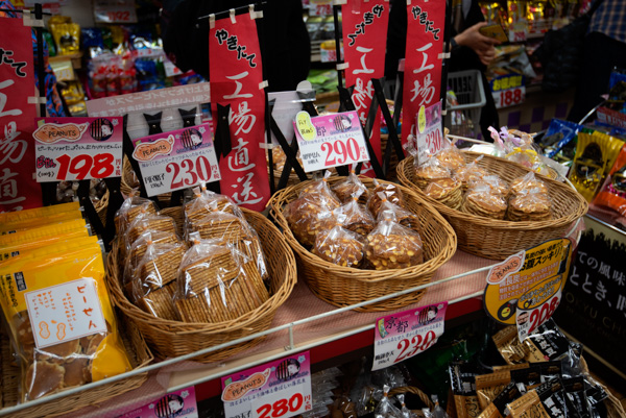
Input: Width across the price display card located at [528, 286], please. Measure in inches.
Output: 6.0
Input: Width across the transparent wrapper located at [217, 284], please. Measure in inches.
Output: 6.3
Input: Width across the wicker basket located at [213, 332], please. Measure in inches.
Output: 11.4
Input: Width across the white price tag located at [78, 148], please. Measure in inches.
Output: 6.7
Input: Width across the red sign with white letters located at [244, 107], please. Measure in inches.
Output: 4.3
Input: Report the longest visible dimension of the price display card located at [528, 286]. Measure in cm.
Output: 22.6
